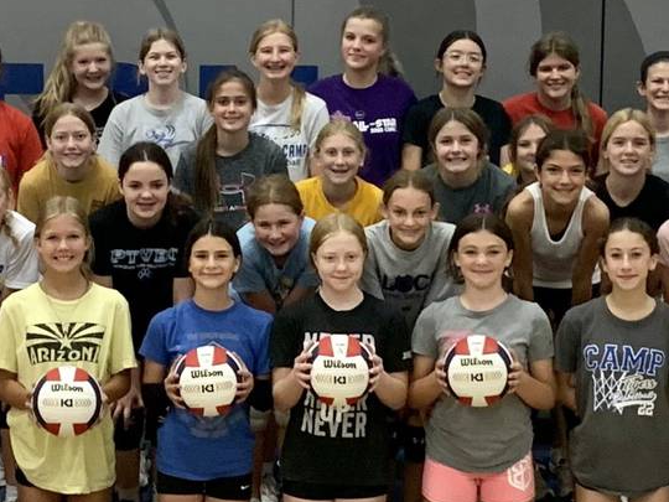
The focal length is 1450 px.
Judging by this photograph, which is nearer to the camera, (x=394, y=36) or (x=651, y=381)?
(x=651, y=381)

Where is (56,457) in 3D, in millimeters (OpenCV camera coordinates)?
(-938, 699, 4837)

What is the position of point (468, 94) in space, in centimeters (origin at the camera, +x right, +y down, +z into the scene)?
(56, -66, 616)

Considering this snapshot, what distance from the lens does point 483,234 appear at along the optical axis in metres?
4.84

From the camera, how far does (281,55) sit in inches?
231

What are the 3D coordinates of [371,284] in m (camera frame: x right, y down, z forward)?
(0.13, 0.12, 5.21)

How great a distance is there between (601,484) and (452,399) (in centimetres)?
56

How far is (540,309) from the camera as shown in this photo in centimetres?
506

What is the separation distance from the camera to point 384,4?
6980mm

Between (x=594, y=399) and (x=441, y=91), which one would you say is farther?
(x=441, y=91)

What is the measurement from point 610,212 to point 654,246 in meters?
0.56

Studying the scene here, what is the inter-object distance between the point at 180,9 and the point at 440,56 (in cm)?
142

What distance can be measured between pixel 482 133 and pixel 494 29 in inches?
67.2

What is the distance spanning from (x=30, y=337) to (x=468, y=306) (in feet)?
4.88

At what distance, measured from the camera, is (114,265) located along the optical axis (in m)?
5.32

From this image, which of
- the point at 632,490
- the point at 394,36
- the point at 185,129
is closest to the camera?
the point at 632,490

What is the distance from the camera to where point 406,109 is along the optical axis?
6.26m

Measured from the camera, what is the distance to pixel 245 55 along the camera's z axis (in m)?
6.97

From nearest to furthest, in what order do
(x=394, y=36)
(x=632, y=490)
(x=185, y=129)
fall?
1. (x=632, y=490)
2. (x=185, y=129)
3. (x=394, y=36)

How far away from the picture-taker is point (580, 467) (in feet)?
16.3

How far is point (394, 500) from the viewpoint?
545cm

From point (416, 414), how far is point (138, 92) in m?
2.67
